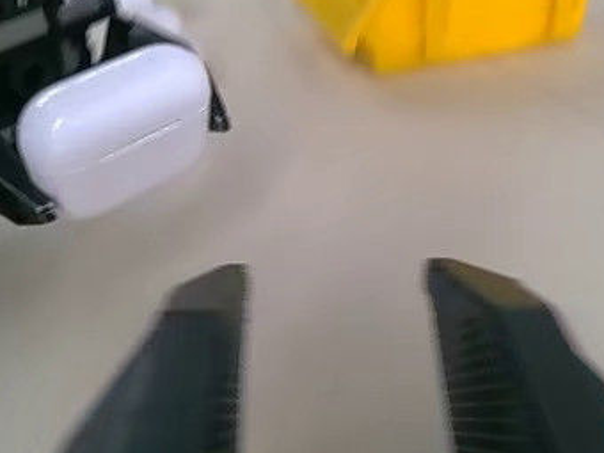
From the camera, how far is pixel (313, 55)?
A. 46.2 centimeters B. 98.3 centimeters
A
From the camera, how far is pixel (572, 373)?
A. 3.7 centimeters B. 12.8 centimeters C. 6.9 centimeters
C
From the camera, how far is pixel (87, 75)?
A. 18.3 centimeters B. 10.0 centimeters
A
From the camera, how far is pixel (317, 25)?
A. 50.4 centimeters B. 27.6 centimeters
A
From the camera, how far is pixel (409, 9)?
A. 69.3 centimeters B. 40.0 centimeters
B
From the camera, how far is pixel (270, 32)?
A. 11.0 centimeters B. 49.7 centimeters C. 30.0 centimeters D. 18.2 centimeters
B
